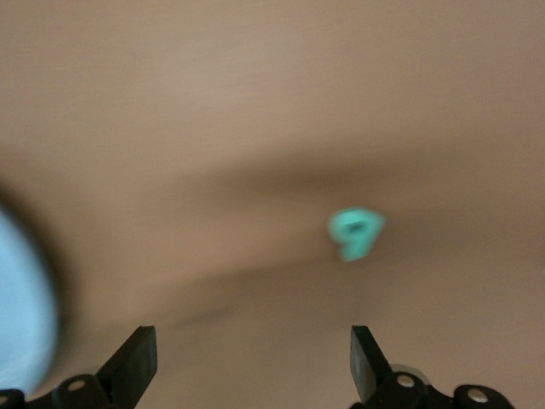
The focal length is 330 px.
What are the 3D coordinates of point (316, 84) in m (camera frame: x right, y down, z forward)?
(0.025, -0.074, 0.198)

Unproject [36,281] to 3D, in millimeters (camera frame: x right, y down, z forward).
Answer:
(-143, 44, 196)

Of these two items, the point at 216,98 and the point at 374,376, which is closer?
the point at 374,376

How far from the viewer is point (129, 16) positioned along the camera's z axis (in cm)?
18.6

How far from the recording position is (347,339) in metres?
0.24

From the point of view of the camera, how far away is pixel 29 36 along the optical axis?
0.19 metres

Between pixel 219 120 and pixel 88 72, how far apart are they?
81mm

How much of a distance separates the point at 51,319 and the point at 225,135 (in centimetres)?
15.8

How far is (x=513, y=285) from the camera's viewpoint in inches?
9.25

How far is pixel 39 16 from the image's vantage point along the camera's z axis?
0.18 m

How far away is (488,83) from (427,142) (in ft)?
0.16

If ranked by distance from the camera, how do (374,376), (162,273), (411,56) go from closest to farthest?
(374,376) → (411,56) → (162,273)

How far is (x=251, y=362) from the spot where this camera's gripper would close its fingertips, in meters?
0.10

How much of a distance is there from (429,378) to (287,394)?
11.1 centimetres

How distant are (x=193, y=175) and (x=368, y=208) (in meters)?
0.12

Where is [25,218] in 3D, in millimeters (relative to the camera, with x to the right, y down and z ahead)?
(-163, 7, 213)

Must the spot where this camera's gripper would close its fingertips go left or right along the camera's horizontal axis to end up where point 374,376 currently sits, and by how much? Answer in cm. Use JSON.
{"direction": "right", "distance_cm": 4.5}

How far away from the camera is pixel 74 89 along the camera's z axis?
0.640 feet

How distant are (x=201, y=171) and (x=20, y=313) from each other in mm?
156

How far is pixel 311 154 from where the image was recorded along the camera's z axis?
0.21 metres

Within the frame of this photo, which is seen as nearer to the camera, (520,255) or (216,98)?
(216,98)

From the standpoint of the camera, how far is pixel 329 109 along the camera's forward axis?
7.93 inches

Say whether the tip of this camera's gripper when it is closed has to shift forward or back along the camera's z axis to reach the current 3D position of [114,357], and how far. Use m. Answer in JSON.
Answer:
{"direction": "back", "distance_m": 0.044}

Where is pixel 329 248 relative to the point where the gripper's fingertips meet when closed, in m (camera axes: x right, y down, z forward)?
(0.048, -0.035, 0.060)

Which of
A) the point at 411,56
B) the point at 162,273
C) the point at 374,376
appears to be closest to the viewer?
the point at 374,376

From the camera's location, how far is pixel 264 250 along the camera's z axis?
22.4 cm

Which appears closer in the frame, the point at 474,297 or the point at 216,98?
the point at 216,98
